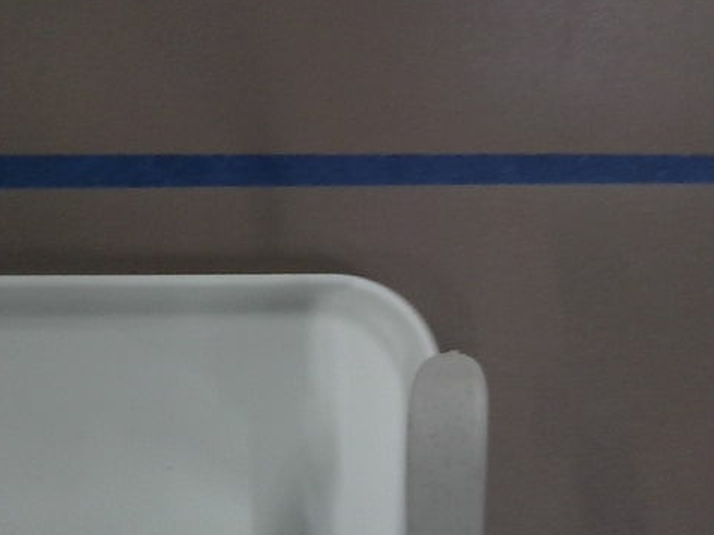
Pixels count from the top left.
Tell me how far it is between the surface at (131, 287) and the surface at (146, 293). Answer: The actual distance between the surface at (131, 287) and the surface at (146, 293) is close to 0.5 cm.
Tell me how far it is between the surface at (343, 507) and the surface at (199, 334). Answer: The actual distance between the surface at (343, 507) and the surface at (199, 334) is close to 6.7 cm.
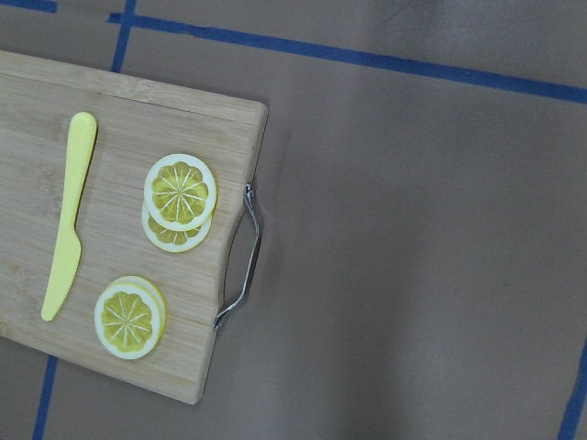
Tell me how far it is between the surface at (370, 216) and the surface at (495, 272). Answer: The actual distance between the surface at (370, 216) and the surface at (495, 272) is close to 9.4 cm.
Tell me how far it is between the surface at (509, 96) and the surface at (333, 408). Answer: The actual distance between the surface at (509, 96) and the surface at (333, 408) is close to 25.6 cm.
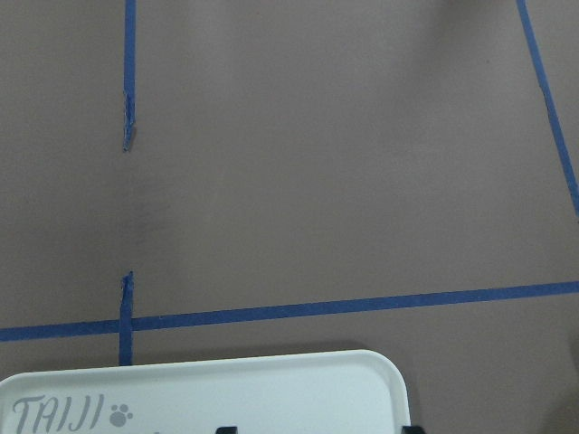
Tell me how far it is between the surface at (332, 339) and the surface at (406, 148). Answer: The actual distance between the surface at (332, 339) and the surface at (406, 148) is close to 18.2 cm.
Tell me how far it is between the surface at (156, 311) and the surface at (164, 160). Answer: The actual distance between the surface at (156, 311) and the surface at (164, 160) is close to 12.7 cm.
